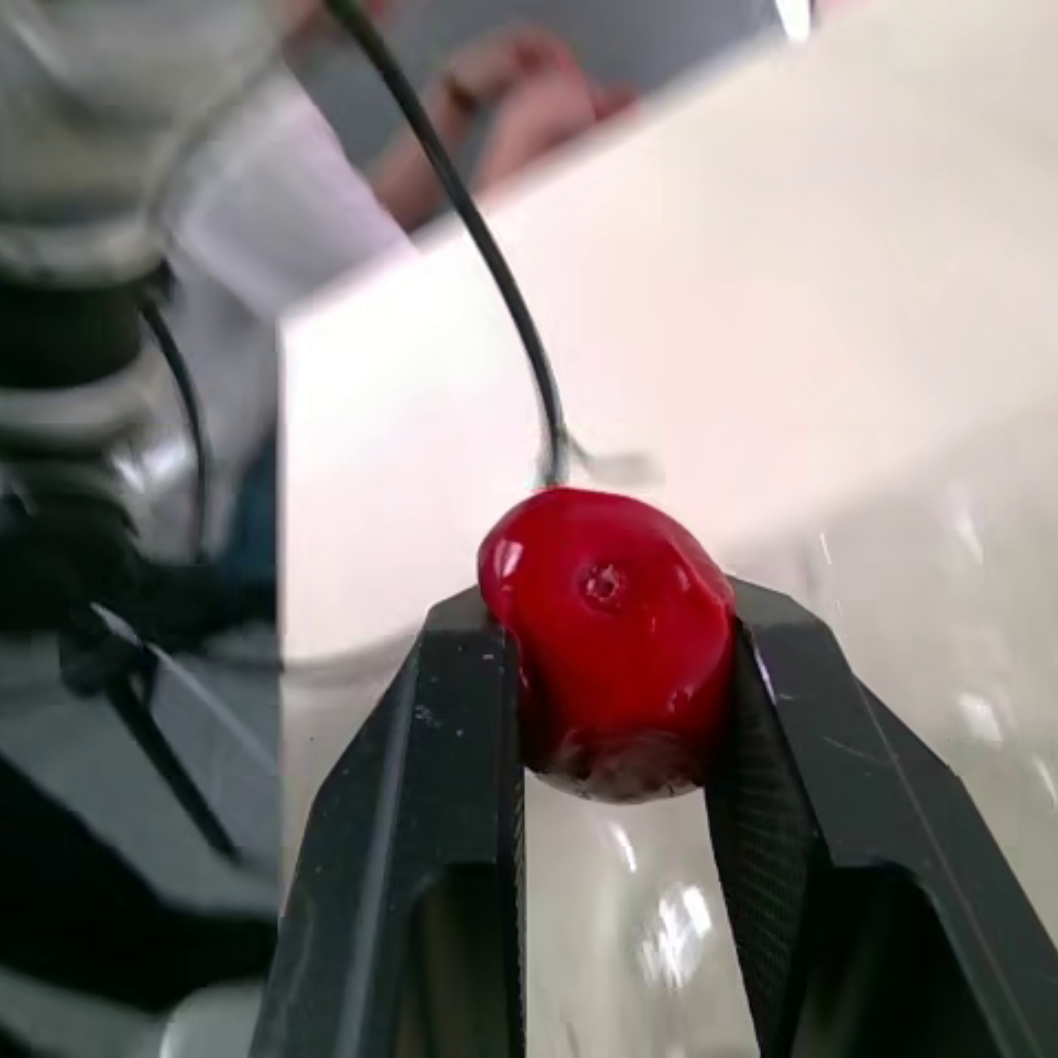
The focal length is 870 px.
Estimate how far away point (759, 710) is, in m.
0.070
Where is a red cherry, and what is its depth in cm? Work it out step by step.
Location: (609, 596)
Edges: (581, 490), (658, 794)
Span in the image = sqrt((658 - 581)^2 + (794 - 490)^2) = 314 px
Physical span: about 3.0 cm
Distance from the camera = focal length * physical span / span in the image = 870 * 3.0 / 314 = 8.3 cm
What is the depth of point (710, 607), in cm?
7.8
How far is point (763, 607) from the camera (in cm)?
8.1
